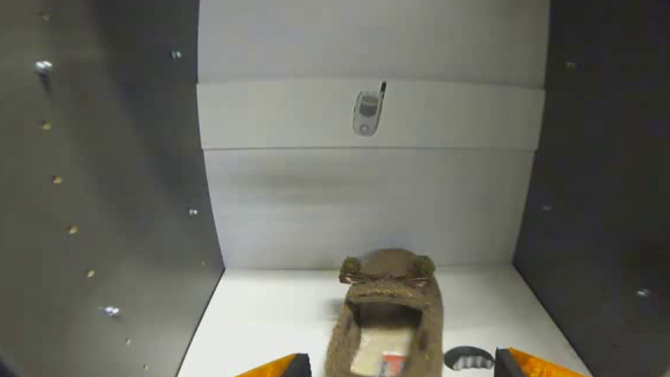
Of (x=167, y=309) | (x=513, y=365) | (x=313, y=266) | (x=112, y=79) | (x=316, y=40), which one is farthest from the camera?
(x=313, y=266)

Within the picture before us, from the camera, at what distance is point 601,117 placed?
0.230 metres

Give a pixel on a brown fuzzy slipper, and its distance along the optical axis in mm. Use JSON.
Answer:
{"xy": [388, 354], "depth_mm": 272}

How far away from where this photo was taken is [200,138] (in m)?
0.360

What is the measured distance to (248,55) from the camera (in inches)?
13.11

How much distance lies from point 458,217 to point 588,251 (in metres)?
0.156

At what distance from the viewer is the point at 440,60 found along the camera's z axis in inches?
12.85

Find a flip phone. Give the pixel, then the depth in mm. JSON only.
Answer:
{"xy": [367, 111], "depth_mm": 347}

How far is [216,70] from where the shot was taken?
1.113ft

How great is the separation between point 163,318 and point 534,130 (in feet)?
1.260

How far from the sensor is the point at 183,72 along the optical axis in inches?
12.24

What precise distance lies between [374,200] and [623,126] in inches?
9.67

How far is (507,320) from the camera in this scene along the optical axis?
0.300 metres

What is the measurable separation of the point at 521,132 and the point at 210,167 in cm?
31.3

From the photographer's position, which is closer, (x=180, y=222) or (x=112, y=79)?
(x=112, y=79)

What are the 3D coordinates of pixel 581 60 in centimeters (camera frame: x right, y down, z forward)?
(19.5, -12.5, 24.8)

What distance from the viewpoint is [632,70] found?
18.6 centimetres

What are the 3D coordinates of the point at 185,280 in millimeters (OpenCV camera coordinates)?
(-134, 89, 309)

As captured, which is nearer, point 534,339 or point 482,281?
point 534,339
